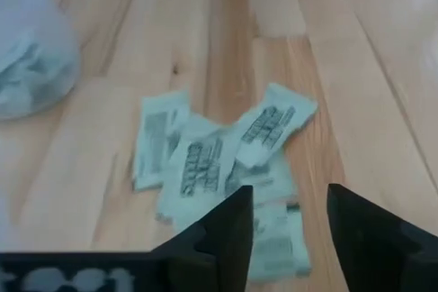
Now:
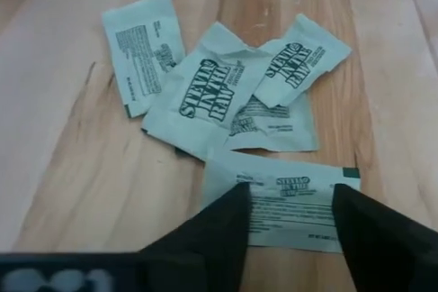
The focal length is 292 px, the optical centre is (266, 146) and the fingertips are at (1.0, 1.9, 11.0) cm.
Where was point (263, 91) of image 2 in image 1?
[243, 157]
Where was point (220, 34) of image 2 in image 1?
[198, 123]
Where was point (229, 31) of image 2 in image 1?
[205, 118]
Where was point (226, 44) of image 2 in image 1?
[204, 129]
